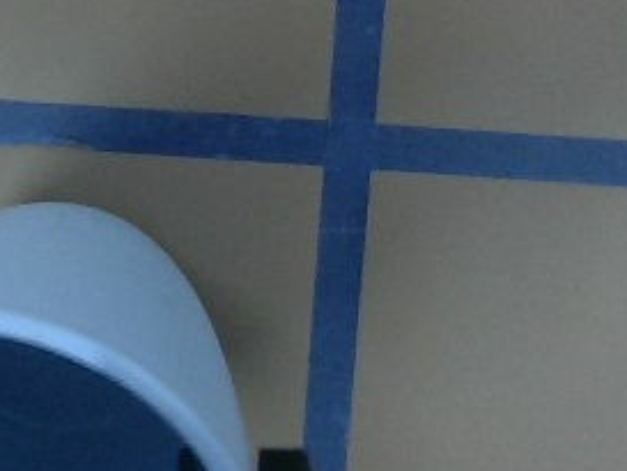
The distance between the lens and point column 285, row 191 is 225 millimetres.
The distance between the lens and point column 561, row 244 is 232 millimetres.
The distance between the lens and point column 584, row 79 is 224 millimetres.
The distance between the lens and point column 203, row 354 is 167 millimetres.
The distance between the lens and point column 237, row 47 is 217 millimetres.
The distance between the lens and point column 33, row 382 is 222 millimetres.
